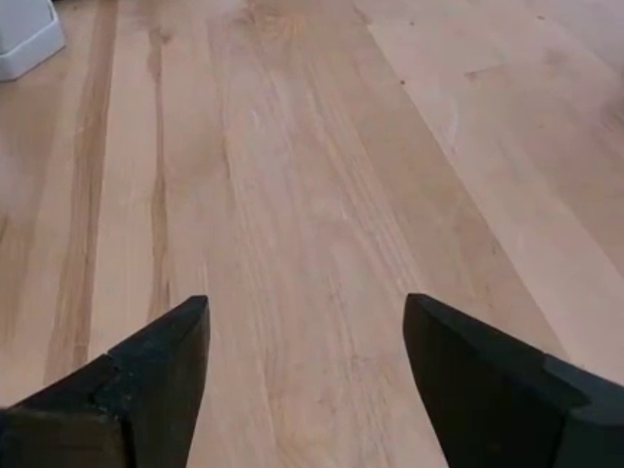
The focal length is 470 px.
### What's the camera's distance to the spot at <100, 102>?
Around 0.384 metres.

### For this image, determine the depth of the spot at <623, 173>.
Roughly 0.294 metres.

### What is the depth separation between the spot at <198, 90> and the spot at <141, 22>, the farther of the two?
Approximately 0.084 metres.

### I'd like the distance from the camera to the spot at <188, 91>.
I'd estimate 0.383 metres.

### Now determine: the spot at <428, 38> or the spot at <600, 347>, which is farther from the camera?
Farther: the spot at <428, 38>

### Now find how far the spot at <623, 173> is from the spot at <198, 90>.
I get 0.303 metres.

